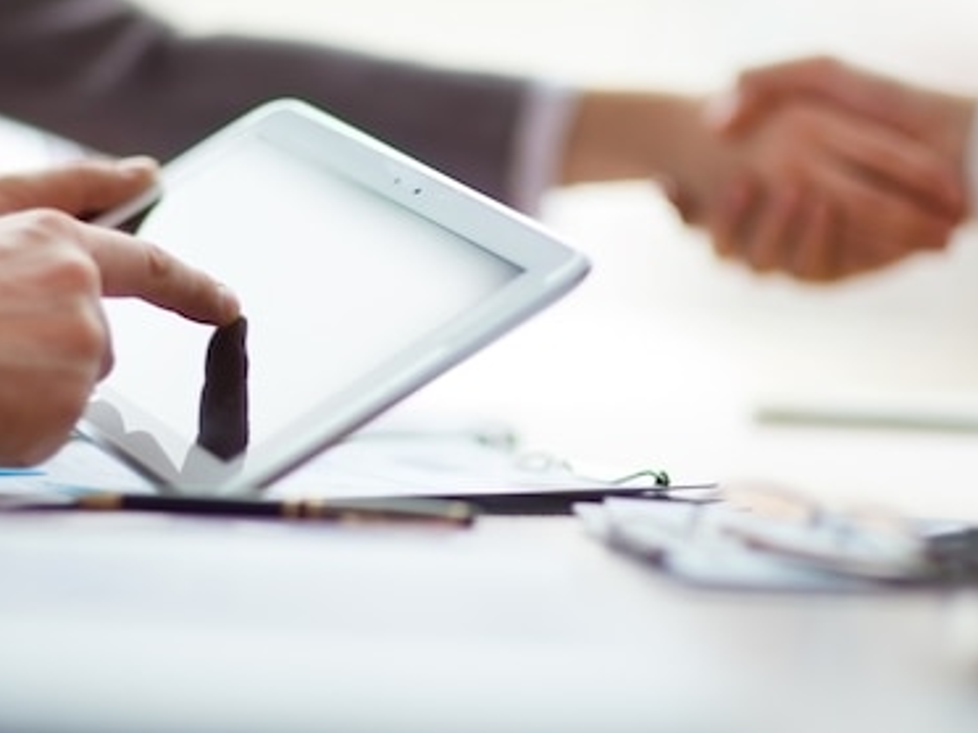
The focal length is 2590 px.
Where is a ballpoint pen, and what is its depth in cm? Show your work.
Position in the image: (287, 508)
Endpoints: (72, 503), (471, 518)
Span in pixels = √((471 - 72)² + (518 - 503)²) = 399 px
Physical span ≈ 14.3 cm
Depth = focal length · physical span / span in pixels = 2590 · 14.3 / 399 = 92.8 cm
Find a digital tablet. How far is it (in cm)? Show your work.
Position in the image: (306, 300)
Endpoints: (80, 426), (490, 200)
Span in pixels = √((490 - 80)² + (426 - 200)²) = 468 px
Physical span ≈ 19.0 cm
Depth = focal length · physical span / span in pixels = 2590 · 19.0 / 468 = 105.1 cm
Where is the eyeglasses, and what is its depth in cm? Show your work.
Position in the image: (826, 534)
Endpoints: (708, 508), (947, 563)
Span in pixels = √((947 - 708)² + (563 - 508)²) = 245 px
Physical span ≈ 8.6 cm
Depth = focal length · physical span / span in pixels = 2590 · 8.6 / 245 = 90.9 cm
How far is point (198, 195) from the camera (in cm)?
117.9
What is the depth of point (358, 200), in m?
1.111
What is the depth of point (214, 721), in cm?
63.5
